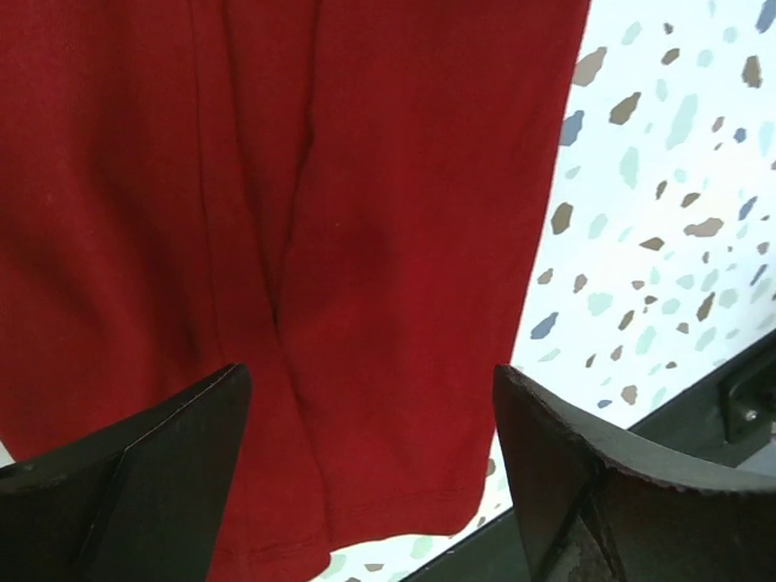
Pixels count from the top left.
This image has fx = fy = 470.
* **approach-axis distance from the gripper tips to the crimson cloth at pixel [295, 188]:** 6.7cm
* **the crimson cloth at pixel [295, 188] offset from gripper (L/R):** left: 2.9cm
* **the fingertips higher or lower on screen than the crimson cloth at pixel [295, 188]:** lower
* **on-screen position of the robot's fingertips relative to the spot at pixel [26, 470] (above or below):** above
